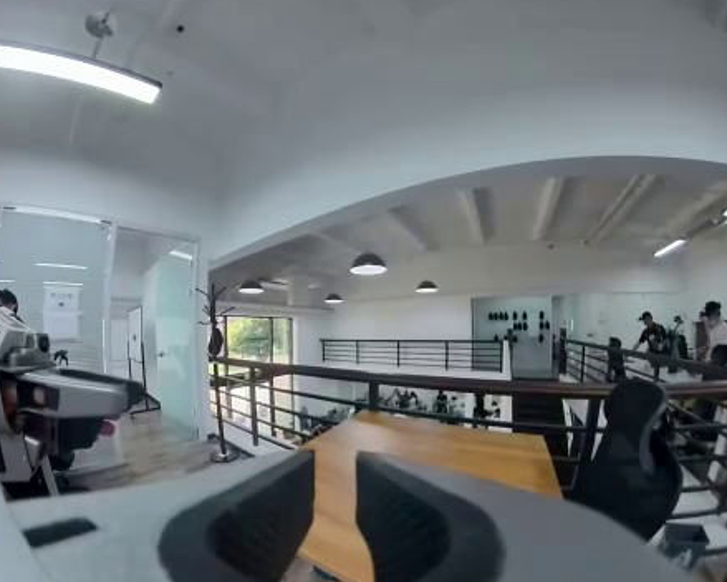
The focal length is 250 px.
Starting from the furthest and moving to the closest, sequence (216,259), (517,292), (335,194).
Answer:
(517,292) → (216,259) → (335,194)

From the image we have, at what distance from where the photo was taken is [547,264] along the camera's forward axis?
5654 mm

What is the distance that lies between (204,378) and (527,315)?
7.396 metres

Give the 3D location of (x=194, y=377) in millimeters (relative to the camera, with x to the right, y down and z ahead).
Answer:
(-1860, 910, 2278)

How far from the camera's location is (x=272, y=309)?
6471mm

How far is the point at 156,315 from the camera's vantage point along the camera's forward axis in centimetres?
271.0

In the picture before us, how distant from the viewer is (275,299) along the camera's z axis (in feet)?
20.386

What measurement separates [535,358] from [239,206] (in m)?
7.420

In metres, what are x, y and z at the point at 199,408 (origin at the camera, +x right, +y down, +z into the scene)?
(-1.820, 1.272, 2.227)

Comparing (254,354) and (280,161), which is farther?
(254,354)

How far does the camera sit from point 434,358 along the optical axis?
6.615m

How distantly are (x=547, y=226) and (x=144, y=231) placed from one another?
272.29 inches

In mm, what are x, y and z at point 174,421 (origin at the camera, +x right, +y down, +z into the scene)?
(-2400, 1613, 2375)

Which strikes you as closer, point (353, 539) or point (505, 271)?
point (353, 539)

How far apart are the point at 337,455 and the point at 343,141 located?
2147mm

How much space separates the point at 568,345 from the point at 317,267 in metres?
6.858

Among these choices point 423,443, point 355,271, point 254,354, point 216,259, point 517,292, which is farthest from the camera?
point 254,354

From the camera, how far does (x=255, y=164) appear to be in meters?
2.463

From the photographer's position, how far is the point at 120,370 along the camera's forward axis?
3.257 m

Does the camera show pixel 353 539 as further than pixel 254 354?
No

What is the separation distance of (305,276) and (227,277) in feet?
6.297

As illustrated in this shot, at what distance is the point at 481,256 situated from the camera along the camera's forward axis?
250.53 inches

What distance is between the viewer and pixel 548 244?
546.7cm
